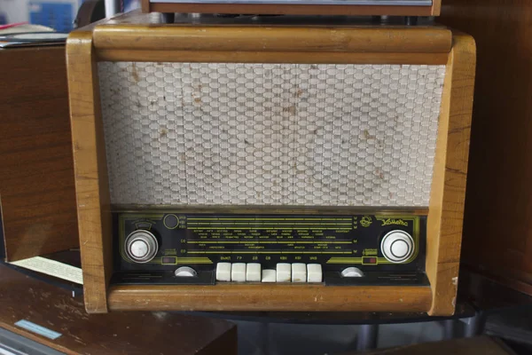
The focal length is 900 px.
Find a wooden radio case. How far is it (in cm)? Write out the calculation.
Position in the image: (262, 49)
Edges: (74, 141), (467, 159)
Apparent size = √((467 − 74)² + (159 − 141)²) = 393 px
Real size ≈ 50.3 cm
Distance from the camera = focal length × real size ÷ apparent size = 900 × 50.3 ÷ 393 = 115.2 cm
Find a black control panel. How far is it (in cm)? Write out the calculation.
Position in the image: (268, 243)
Edges: (116, 243), (425, 243)
Apparent size = 425 − 116 = 309 px
Real size ≈ 41.8 cm
Distance from the camera = focal length × real size ÷ apparent size = 900 × 41.8 ÷ 309 = 121.7 cm
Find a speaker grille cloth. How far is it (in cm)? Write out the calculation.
Position in the image: (271, 134)
Edges: (106, 131), (436, 134)
Apparent size = √((436 − 106)² + (134 − 131)²) = 330 px
Real size ≈ 43.0 cm
Distance from the camera = focal length × real size ÷ apparent size = 900 × 43.0 ÷ 330 = 117.3 cm
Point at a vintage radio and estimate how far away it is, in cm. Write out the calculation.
Position in the image: (269, 164)
Edges: (74, 161), (465, 171)
Apparent size = √((465 − 74)² + (171 − 161)²) = 391 px
Real size ≈ 51.3 cm
Distance from the camera = focal length × real size ÷ apparent size = 900 × 51.3 ÷ 391 = 118.1 cm
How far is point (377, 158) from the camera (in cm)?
118.8
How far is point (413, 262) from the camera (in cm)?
123.1
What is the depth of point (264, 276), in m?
1.216
